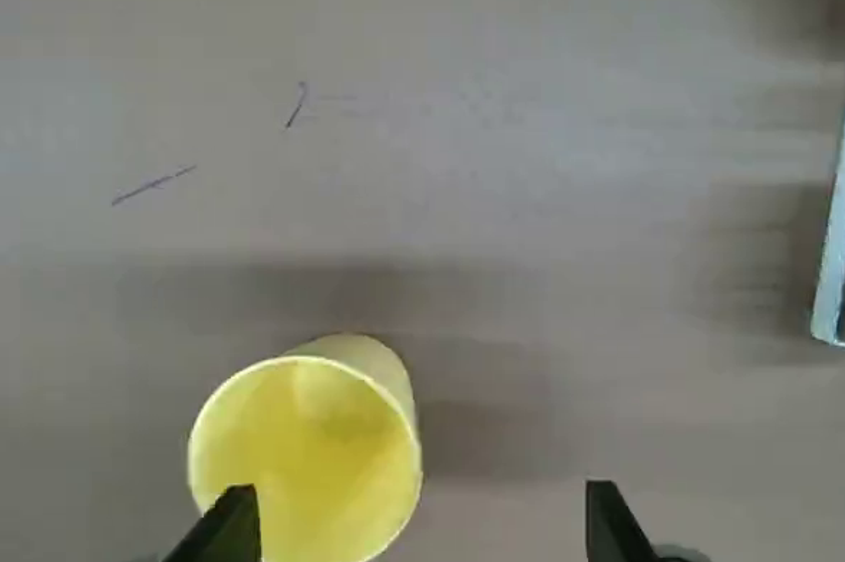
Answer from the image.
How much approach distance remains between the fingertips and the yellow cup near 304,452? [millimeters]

81 mm.

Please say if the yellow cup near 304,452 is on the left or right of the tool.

Left.

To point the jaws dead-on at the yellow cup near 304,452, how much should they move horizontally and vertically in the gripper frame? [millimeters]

Left: 58 mm and down: 25 mm.

